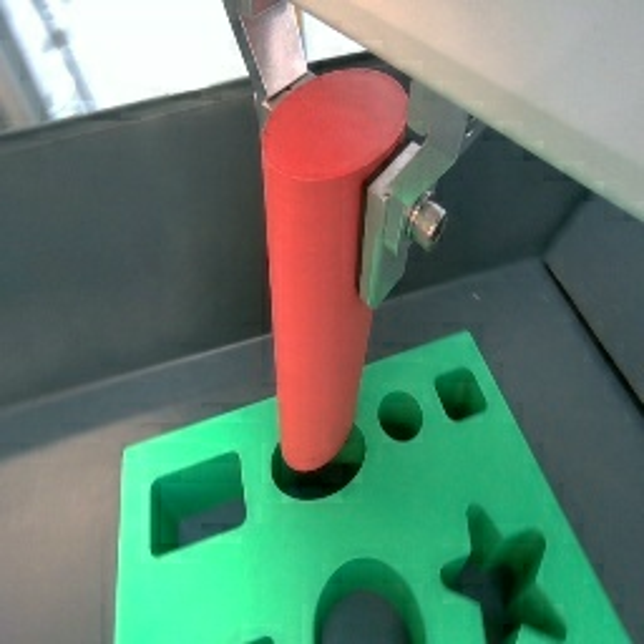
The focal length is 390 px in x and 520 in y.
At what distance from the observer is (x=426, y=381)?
0.823ft

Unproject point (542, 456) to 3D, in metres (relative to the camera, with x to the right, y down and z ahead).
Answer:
(0.159, 0.071, 0.273)

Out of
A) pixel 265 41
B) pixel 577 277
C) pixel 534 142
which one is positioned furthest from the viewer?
pixel 577 277

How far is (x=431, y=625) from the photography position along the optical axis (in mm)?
184

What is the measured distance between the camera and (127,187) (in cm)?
27.0

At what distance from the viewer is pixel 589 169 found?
2.67 inches

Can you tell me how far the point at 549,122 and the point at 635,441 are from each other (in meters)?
0.29

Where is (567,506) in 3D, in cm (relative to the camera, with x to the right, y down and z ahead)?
(16.6, 9.1, 25.5)

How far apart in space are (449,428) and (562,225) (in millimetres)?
219

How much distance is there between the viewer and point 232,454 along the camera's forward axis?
237 millimetres

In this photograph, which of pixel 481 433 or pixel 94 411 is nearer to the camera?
pixel 481 433

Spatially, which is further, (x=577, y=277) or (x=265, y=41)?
(x=577, y=277)

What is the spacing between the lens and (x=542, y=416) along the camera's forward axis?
0.945ft

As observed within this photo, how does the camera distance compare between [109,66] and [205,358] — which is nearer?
[205,358]

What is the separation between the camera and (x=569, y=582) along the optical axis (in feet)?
0.62

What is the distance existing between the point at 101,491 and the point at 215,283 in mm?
140

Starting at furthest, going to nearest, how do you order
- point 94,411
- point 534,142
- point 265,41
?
point 94,411 > point 265,41 > point 534,142

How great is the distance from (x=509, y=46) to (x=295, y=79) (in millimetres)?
76

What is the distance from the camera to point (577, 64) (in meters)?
0.06

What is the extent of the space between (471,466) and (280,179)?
0.576 feet

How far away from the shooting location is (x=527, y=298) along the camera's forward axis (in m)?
0.34

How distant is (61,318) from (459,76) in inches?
12.33

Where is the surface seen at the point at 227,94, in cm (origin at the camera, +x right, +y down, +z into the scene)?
(-5.8, -11.4, 26.1)
